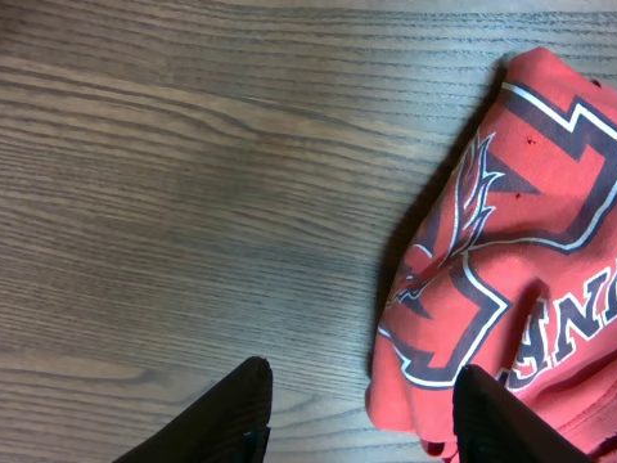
To line up with the red T-shirt at (584, 283), the gripper must shift right.
The gripper's remaining advance to be level with the red T-shirt at (584, 283) is 77 mm.
